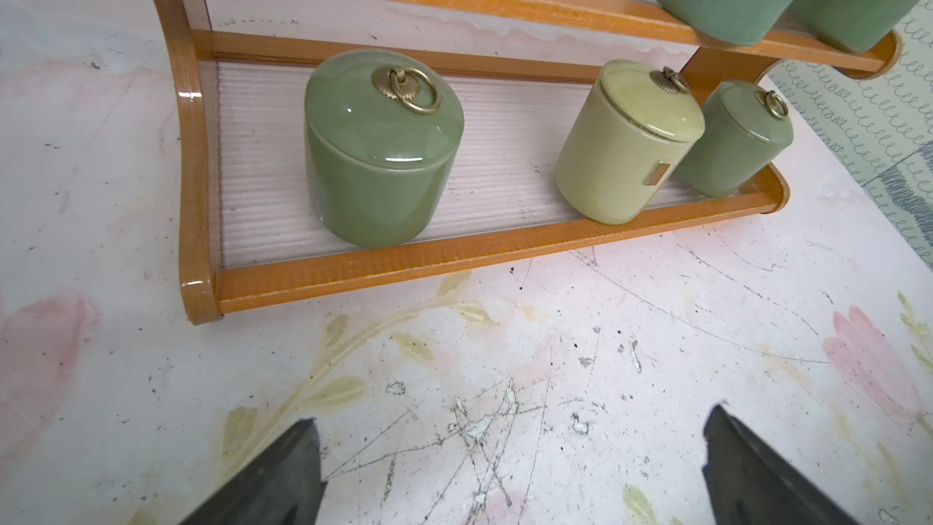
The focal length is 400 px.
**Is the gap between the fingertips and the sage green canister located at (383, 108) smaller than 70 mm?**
No

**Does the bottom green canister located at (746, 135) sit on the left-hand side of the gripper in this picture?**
No

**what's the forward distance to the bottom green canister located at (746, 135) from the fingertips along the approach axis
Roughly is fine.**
That'd be 10 in.

